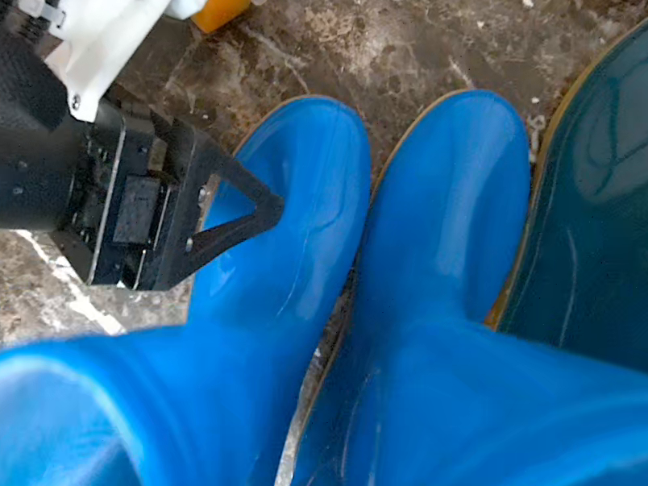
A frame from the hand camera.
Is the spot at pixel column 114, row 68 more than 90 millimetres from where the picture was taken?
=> Yep.
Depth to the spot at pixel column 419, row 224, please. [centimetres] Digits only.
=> 28.8
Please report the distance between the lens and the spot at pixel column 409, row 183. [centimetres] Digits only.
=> 30.4
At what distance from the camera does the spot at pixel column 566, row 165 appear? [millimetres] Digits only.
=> 313
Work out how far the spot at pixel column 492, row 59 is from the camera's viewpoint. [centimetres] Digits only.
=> 34.4
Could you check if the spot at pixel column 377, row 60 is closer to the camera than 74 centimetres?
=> Yep.
